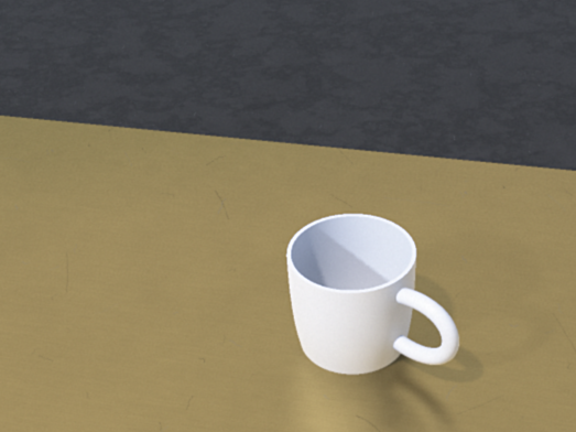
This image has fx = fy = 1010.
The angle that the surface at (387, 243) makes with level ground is 89 degrees.
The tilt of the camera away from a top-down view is 55 degrees.
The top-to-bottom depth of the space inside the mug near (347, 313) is 2.6 in.
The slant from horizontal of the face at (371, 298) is 90 degrees.
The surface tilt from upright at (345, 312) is 1 degree.
